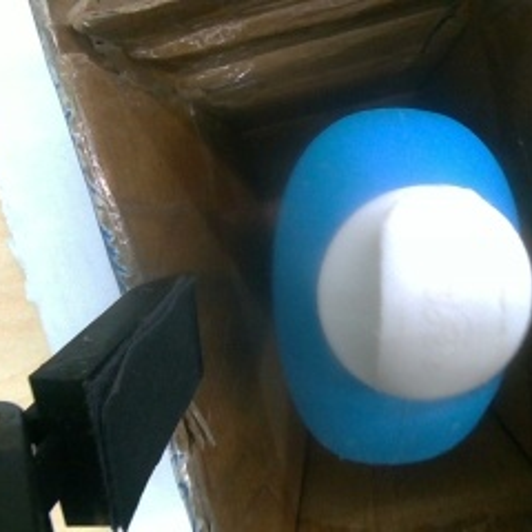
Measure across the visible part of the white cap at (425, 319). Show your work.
Real size ≈ 3.1 cm
Edges: (425, 187), (425, 397)
Apparent size = 397 − 187 = 210 px
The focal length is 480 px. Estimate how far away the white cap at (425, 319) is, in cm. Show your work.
Depth = focal length × real size / apparent size = 480 × 3.1 / 210 = 7.1 cm
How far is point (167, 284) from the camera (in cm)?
8.8
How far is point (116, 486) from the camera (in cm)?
6.3
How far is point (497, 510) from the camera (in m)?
0.15
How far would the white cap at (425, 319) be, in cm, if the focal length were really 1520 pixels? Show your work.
Depth = focal length × real size / apparent size = 1520 × 3.1 / 210 = 22.4 cm
